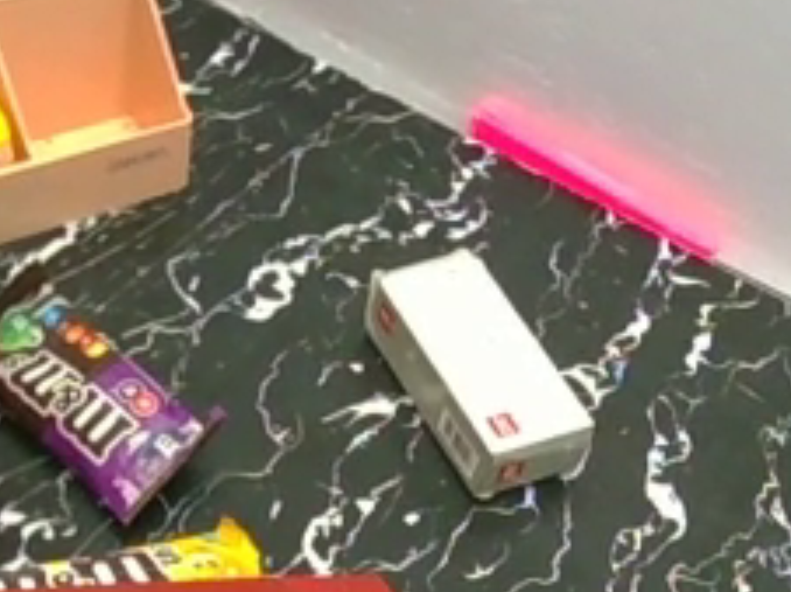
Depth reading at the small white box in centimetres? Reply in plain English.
Depth: 60.4 cm.
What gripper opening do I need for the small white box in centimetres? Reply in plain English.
6.3 cm or so.
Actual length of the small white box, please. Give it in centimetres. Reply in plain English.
Best guess, 12.0 cm.
